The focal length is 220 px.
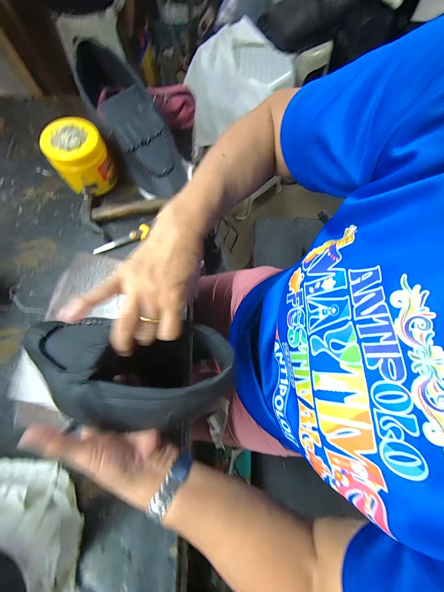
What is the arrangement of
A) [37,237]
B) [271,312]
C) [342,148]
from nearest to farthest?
[342,148], [271,312], [37,237]

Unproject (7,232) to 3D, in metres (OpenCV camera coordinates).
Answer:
(-0.410, -0.121, 0.414)

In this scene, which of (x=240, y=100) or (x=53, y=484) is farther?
(x=240, y=100)

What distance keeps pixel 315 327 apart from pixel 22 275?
1.574 feet

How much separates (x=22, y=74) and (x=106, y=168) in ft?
4.020

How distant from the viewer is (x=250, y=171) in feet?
0.884

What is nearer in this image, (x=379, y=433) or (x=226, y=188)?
(x=379, y=433)

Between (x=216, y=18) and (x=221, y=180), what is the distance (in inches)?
55.82

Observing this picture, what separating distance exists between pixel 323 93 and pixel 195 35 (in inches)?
52.65

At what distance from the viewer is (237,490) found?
0.247m

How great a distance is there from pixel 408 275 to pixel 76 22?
176.0 cm

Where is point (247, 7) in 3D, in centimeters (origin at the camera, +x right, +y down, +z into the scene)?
(11.9, -133.1, 100.2)

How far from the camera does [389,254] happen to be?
16.4 centimetres

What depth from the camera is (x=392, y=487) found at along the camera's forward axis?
155 millimetres

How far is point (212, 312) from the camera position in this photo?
51.2 cm

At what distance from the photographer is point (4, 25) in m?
1.336

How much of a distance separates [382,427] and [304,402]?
67mm

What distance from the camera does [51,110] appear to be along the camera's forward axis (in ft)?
1.672

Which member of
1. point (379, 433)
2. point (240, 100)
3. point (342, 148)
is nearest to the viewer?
point (379, 433)

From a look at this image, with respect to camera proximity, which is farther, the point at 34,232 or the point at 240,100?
the point at 240,100

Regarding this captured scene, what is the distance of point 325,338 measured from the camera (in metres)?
0.206

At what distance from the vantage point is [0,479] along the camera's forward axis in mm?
263

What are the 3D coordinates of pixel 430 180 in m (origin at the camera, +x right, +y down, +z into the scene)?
(0.133, -0.074, 0.139)
